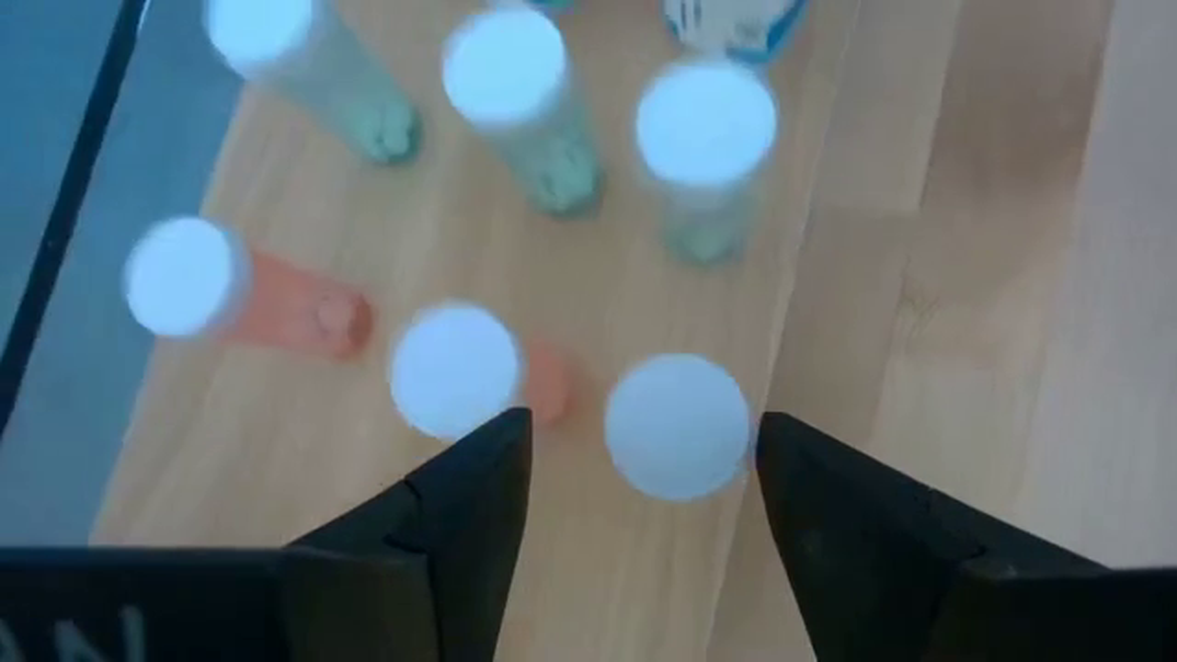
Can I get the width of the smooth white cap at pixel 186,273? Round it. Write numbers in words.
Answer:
One inch.
